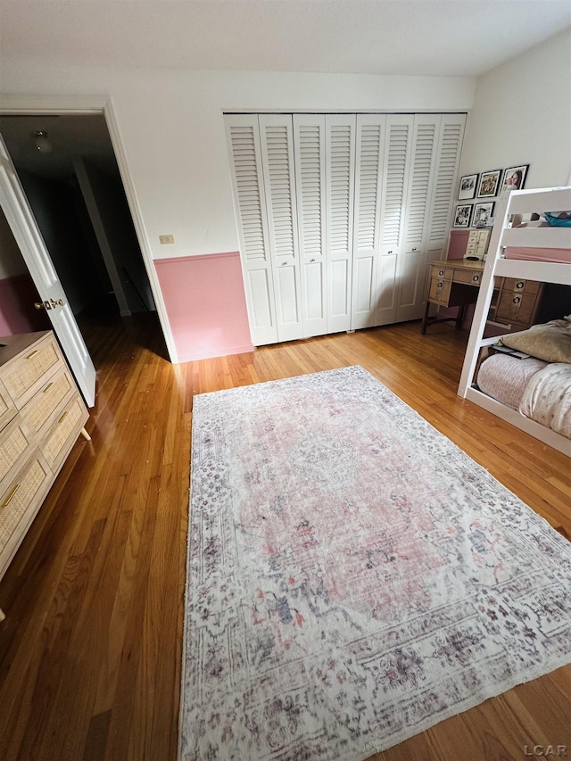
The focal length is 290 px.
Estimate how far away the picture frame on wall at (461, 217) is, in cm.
317.8
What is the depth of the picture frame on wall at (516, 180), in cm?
261.7
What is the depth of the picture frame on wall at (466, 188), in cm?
306.2
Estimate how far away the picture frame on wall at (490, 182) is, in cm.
285.4
